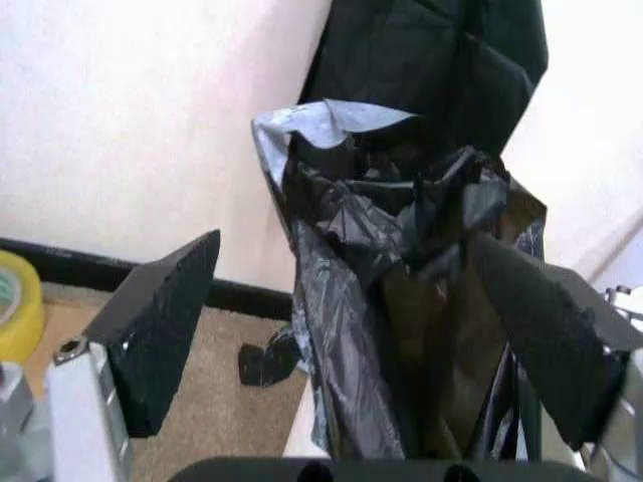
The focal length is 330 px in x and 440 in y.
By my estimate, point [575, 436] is 7.8 centimeters from the camera.
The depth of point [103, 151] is 41.8 centimeters.
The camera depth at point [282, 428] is 50.8 centimeters.
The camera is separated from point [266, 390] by 53.3 centimeters.
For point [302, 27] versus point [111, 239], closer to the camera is point [302, 27].
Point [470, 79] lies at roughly 41.2 centimeters from the camera.
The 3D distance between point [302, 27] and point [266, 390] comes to 40.7 centimeters.
